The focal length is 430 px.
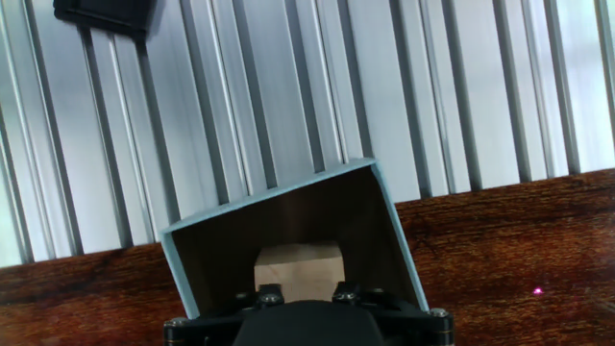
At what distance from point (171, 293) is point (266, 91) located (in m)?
0.178

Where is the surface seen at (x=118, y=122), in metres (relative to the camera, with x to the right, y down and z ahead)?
(-0.151, -0.044, 0.341)

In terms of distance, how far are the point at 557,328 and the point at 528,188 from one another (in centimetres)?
11.8

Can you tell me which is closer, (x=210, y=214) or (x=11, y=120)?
(x=210, y=214)

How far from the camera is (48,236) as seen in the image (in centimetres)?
34.5

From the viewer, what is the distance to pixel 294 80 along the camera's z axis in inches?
13.45

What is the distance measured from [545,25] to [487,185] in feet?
0.438

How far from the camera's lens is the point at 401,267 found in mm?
334

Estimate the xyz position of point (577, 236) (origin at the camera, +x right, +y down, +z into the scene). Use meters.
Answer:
(0.215, 0.047, 0.352)

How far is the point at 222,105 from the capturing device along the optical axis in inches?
13.46

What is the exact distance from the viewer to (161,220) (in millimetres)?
346

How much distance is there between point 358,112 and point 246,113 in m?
0.089

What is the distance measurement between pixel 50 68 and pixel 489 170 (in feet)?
1.161

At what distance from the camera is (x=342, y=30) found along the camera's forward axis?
0.341m

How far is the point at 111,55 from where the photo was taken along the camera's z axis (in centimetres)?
33.8

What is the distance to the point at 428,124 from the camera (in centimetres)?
34.5

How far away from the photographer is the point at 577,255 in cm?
35.2

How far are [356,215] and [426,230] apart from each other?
0.058m

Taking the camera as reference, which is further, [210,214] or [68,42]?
[68,42]

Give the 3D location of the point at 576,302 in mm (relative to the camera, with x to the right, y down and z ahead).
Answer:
(216, 100, 355)

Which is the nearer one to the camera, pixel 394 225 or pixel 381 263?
pixel 394 225
